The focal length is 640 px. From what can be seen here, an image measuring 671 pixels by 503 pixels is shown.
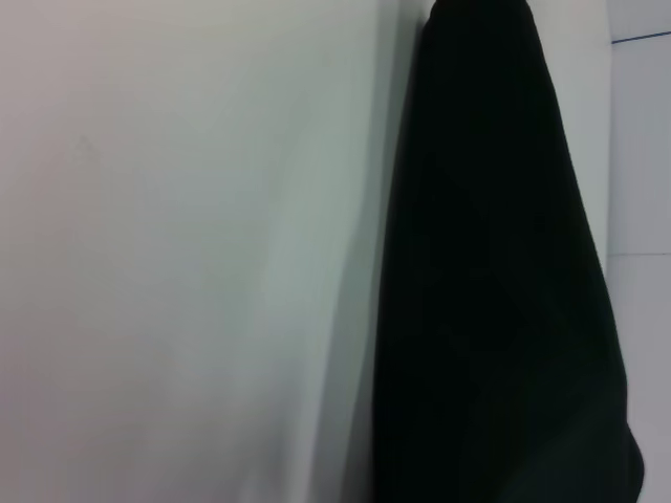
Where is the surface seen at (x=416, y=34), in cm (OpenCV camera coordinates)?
(3.9, -9.8, 28.4)

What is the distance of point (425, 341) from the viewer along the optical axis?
23.6cm

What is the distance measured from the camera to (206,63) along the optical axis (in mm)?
158

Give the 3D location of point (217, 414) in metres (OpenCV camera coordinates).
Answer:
(-0.027, 0.039, 0.157)

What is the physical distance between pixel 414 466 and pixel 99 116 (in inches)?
6.23

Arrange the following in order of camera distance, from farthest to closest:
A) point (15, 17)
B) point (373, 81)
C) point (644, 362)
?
point (644, 362) → point (373, 81) → point (15, 17)

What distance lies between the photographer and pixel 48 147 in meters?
0.118

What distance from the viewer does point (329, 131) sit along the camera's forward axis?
0.694 ft

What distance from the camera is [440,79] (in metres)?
0.273

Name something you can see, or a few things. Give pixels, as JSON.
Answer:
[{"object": "shirt", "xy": [504, 293]}]

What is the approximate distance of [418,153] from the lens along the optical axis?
0.865ft

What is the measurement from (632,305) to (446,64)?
683 millimetres

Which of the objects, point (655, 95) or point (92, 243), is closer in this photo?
point (92, 243)

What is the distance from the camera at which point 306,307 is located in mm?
195

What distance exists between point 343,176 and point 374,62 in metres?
0.055

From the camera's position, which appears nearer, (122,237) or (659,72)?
(122,237)

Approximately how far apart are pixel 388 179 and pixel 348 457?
0.106m

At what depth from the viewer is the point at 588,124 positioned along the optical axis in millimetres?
774
